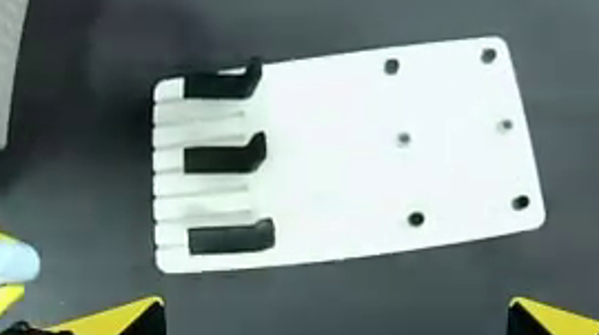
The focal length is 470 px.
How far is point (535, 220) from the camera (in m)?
0.33
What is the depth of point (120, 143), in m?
0.37
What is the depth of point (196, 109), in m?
0.37
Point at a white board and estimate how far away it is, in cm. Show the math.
Location: (396, 147)
Endpoints: (327, 58), (353, 258)
Span in pixels = √((353 − 327)² + (258 − 58)²) = 202 px
Real span ≈ 15.8 cm
Depth = focal length × real span / span in pixels = 470 × 15.8 / 202 = 36.8 cm
